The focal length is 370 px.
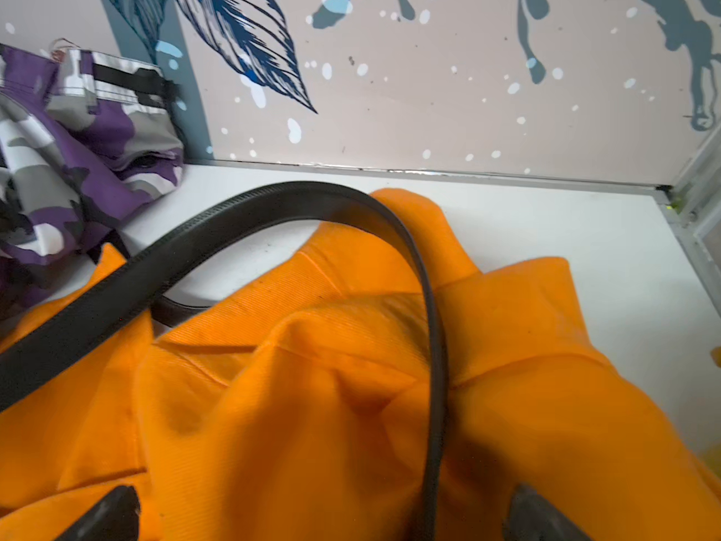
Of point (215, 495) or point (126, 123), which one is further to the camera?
point (126, 123)

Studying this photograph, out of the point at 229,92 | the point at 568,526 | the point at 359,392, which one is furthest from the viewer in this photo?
the point at 229,92

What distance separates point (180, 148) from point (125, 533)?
17.57 inches

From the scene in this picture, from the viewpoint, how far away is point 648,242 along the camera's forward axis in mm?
395

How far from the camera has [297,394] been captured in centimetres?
15.9

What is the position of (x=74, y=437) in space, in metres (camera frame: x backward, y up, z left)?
(-0.238, -0.110, 0.202)

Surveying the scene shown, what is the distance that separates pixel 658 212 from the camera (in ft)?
1.379

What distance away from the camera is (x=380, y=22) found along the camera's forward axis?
38.7 cm

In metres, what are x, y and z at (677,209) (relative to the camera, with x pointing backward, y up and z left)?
(-0.463, 0.062, -0.352)

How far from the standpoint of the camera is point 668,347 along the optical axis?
0.319 meters

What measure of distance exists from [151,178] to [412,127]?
0.300 metres

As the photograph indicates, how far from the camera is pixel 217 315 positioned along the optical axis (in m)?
0.215

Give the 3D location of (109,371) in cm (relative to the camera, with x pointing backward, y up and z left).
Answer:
(-25.7, -7.1, 18.8)

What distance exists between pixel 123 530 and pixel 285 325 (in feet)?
0.310

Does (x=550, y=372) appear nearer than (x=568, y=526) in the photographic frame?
No

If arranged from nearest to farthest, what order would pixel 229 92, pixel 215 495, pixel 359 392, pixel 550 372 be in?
pixel 215 495 < pixel 550 372 < pixel 359 392 < pixel 229 92

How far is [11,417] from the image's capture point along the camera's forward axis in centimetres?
23.5

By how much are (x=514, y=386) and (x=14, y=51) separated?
1.927 feet

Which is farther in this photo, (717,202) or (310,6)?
(717,202)

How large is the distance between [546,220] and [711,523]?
1.056 feet

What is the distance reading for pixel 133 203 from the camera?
0.361m

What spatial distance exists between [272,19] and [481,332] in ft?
1.224

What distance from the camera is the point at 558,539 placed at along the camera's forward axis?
0.253 feet
